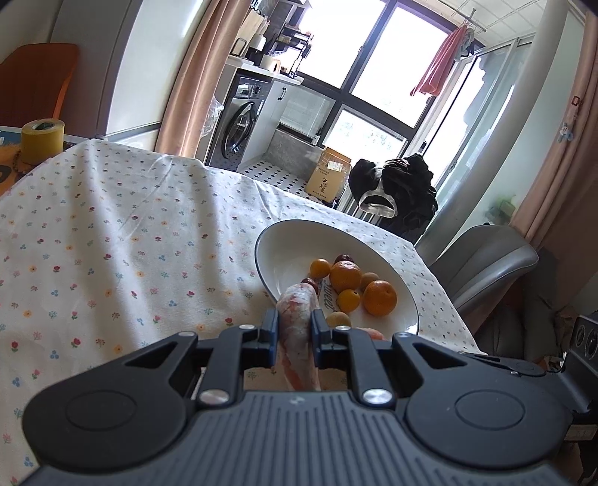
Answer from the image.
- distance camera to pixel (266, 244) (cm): 29.9
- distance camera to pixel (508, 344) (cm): 99.7
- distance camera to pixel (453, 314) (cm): 42.6
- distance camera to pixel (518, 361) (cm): 17.3
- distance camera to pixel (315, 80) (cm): 243.4
